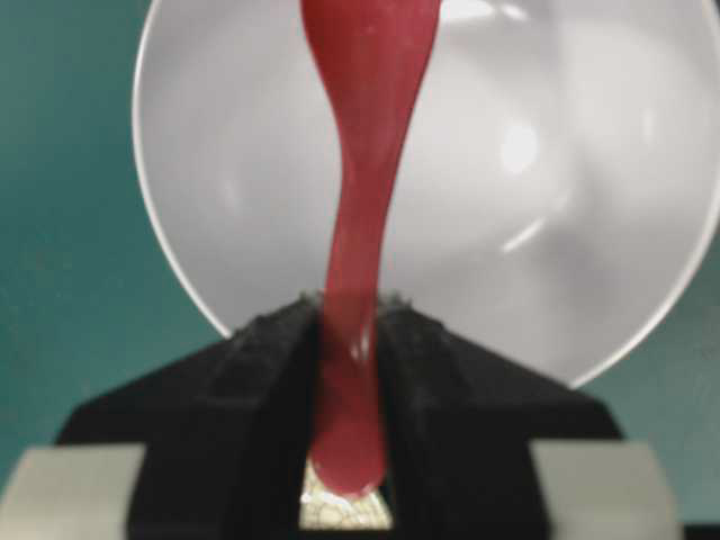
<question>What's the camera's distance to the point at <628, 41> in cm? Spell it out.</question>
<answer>eighteen centimetres</answer>
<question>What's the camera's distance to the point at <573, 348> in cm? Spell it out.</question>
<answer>nineteen centimetres</answer>
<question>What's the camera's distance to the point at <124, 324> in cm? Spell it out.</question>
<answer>thirty-one centimetres</answer>
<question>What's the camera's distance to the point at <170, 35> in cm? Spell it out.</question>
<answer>twenty centimetres</answer>
